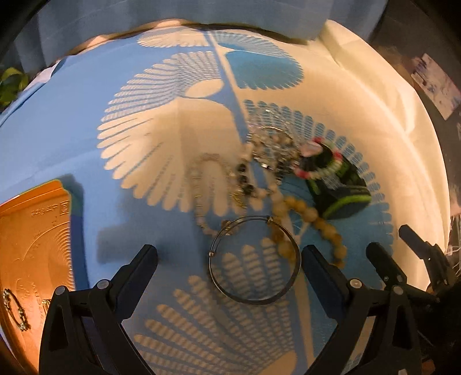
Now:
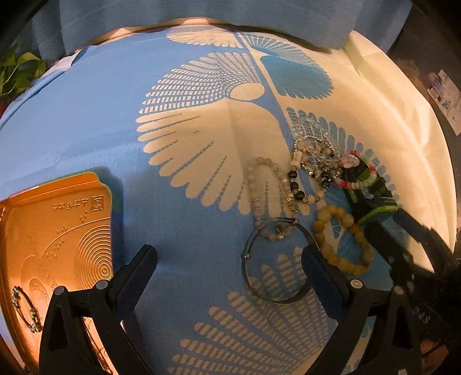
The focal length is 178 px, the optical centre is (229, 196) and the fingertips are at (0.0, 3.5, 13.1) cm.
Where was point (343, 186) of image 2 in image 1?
[303, 177]
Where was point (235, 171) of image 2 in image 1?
[179, 169]
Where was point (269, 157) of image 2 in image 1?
[218, 152]
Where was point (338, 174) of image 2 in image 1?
[296, 164]
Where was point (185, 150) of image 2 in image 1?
[136, 153]
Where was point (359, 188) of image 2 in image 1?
[319, 177]
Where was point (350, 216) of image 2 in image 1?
[312, 210]
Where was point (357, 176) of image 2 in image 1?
[320, 165]
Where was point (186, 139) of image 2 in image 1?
[138, 142]
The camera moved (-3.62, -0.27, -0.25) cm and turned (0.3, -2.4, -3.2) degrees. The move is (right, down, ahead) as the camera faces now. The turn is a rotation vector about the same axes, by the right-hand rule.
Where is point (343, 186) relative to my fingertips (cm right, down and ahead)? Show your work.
Match in image 1: (303, 177)
Lens distortion: too large to triangulate
Estimated depth ≈ 13.6 cm
Right of the camera ≈ 10.2 cm
Down from the camera ≈ -0.8 cm
From the fingertips = (right, down, depth) - fingertips = (10.2, -0.8, 13.6) - (0.0, 3.5, 13.1) = (10.2, -4.3, 0.5) cm
Between the fingers? no
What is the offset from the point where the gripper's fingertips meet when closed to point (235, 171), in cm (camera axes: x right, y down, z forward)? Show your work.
Match in image 1: (179, 169)
Lens distortion: small
Corrected for the turn = (179, 169) rotated by (-0.3, 2.4, 3.2) degrees = (189, 168)
Parallax in x = 189 - 235 = -46 px
Pixels from centre = 189 - 229 = -40 px
Depth = (focal length × move right - pixels from centre × move ahead) / parallax = (178 × (-3.62) - (-40) × (-0.25)) / (-46) = (-644.36 - 10) / (-46) = -654.36 / (-46) = 14.2 cm
Right of the camera = (x - centre x) × depth / focal length = (235 - 229) × 14.2 / 178 = 0.5 cm
Down from the camera = (y - centre y) × depth / focal length = (171 - 196) × 14.2 / 178 = -2.0 cm
From the fingertips = (right, down, depth) - fingertips = (0.5, -2.0, 14.2) - (0.0, 3.5, 13.1) = (0.5, -5.5, 1.1) cm
Between the fingers? no
